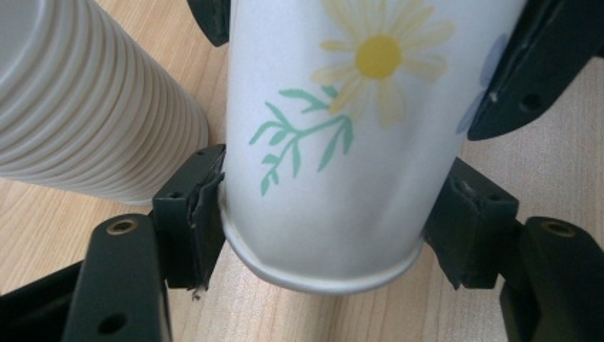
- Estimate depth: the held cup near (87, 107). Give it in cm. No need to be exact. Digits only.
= 10
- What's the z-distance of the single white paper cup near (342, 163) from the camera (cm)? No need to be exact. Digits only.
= 5
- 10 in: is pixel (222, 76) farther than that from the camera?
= no
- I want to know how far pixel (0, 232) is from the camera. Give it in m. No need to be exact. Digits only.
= 0.18
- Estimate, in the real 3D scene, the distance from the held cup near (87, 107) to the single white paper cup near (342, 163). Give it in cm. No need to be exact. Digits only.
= 9
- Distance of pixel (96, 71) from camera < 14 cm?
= yes
